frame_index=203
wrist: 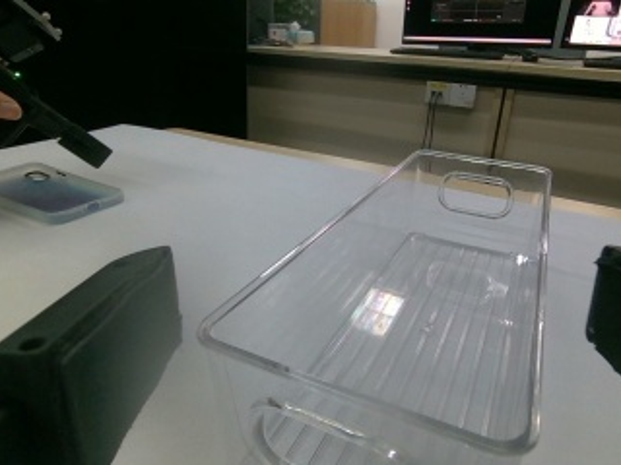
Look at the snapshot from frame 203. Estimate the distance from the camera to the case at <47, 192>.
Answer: 0.425 m
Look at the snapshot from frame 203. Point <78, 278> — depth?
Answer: 0.301 m
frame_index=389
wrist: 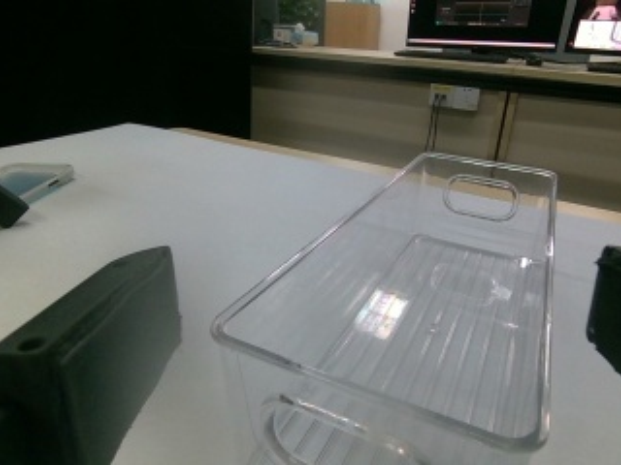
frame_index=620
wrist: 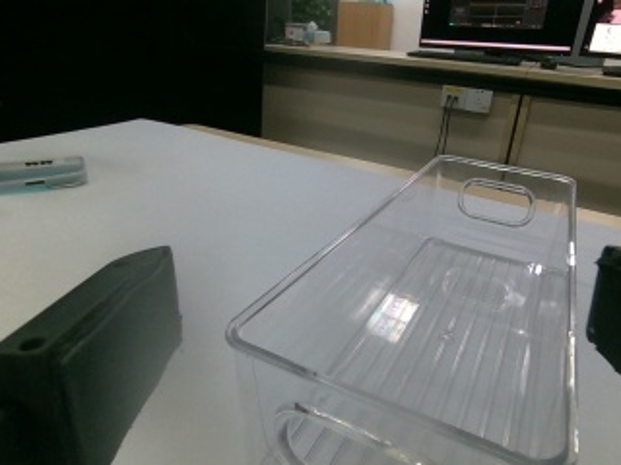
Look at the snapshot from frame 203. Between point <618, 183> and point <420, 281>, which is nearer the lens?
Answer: point <420, 281>
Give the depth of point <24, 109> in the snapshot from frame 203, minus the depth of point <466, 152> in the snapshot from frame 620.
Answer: -1.138 m
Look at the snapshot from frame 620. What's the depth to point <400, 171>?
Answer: 0.594 m
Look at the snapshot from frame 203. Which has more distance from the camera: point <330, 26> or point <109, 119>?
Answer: point <330, 26>
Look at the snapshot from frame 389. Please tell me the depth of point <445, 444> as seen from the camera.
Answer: 0.103 m
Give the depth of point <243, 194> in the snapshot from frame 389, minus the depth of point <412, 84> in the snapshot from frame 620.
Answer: -1.062 m
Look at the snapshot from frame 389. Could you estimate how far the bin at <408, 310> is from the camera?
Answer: 0.263 m
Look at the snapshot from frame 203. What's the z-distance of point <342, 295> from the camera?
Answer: 0.234 m
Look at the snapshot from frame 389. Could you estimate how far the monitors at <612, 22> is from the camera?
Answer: 1.392 m
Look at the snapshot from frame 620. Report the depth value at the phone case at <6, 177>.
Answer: 0.430 m
